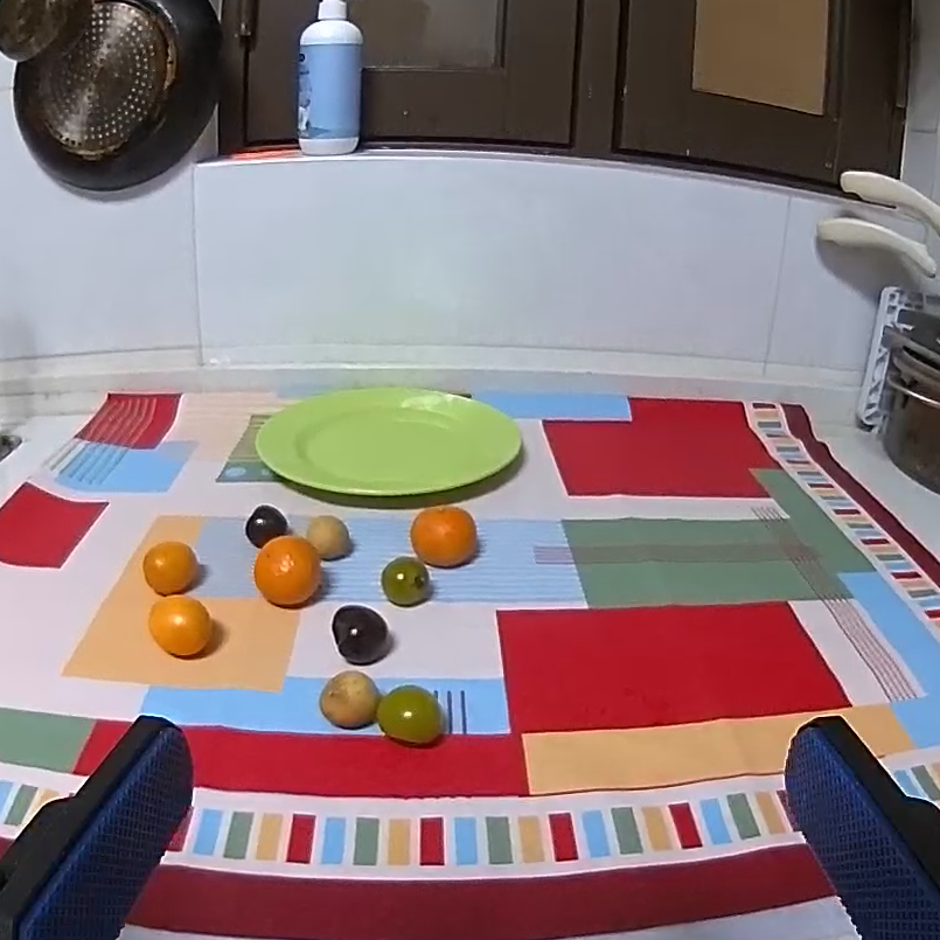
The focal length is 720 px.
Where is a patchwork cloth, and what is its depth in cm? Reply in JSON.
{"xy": [667, 673], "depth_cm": 37.1}
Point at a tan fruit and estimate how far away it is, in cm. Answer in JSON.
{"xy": [328, 537], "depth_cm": 44.4}
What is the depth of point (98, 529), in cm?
46.7
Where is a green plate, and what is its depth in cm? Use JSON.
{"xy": [389, 441], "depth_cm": 61.5}
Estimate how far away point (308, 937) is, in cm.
22.3
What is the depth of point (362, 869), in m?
0.254
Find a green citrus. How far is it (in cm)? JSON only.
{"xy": [404, 579], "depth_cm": 40.5}
